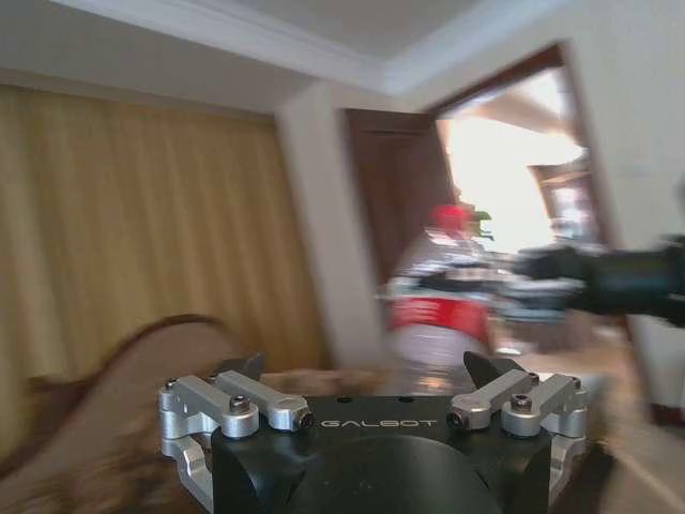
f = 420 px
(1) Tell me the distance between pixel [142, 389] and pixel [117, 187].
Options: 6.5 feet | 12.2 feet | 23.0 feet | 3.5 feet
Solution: 3.5 feet
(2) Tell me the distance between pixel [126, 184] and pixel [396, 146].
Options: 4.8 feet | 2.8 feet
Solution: 4.8 feet
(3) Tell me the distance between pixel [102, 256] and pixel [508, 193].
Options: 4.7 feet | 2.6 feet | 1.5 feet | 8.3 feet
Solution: 8.3 feet
